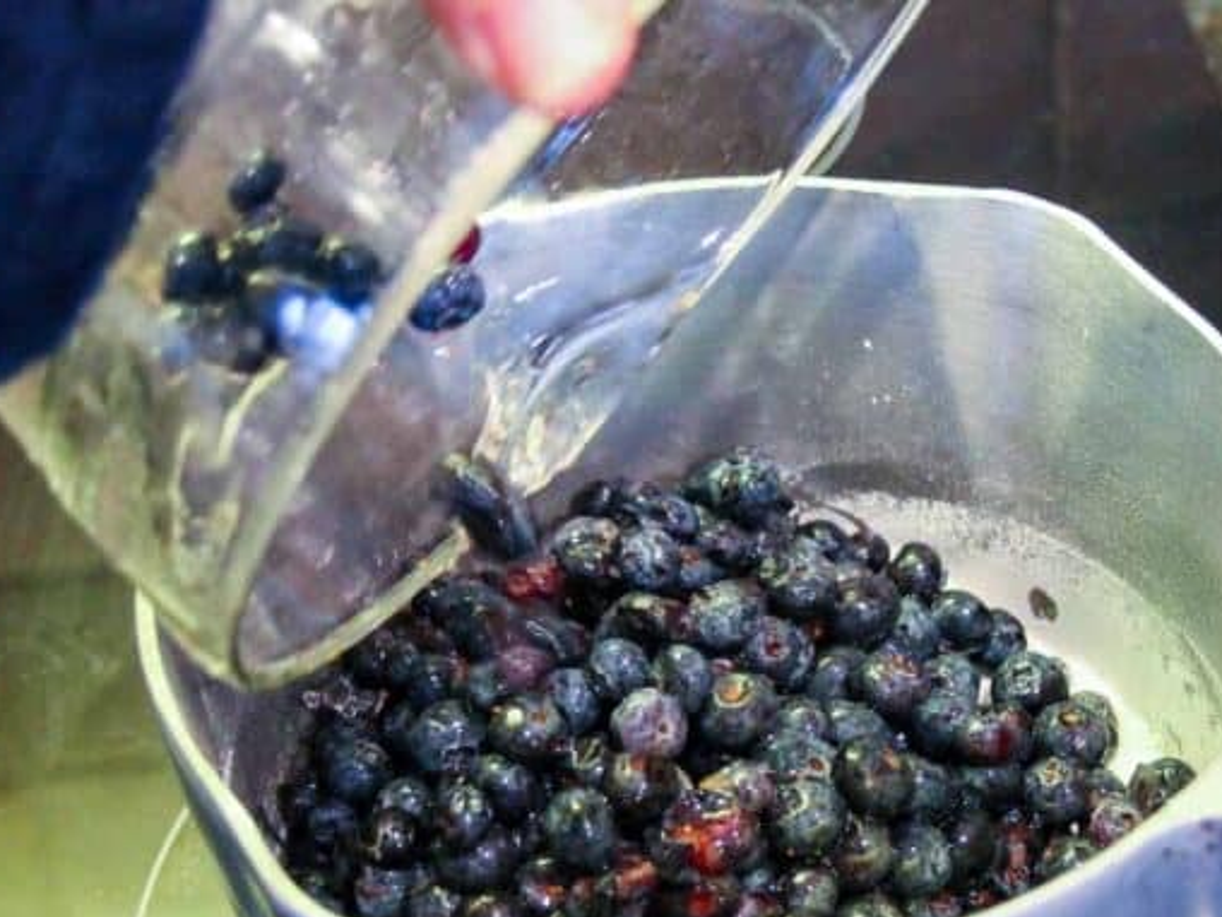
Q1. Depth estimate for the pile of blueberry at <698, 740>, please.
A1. 590 millimeters

